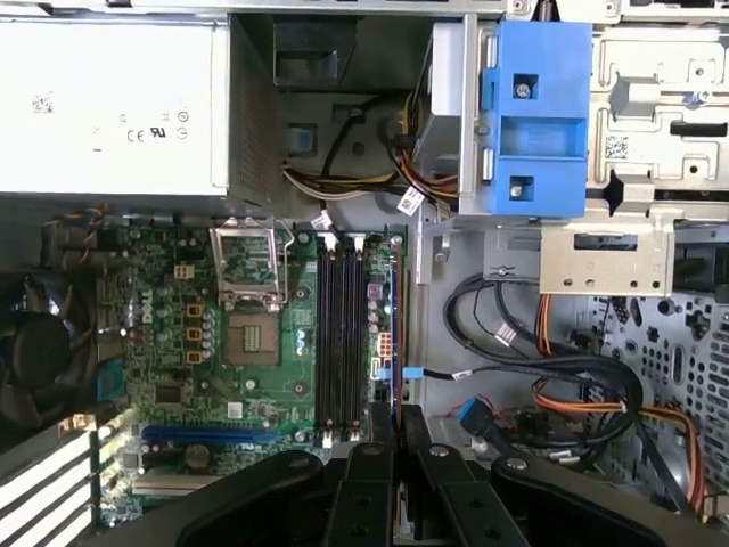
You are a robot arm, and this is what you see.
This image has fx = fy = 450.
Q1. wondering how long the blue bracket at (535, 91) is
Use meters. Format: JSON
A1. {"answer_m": 0.082}

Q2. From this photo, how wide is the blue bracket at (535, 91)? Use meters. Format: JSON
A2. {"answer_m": 0.043}

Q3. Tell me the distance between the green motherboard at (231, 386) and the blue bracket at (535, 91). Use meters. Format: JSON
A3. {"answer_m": 0.296}

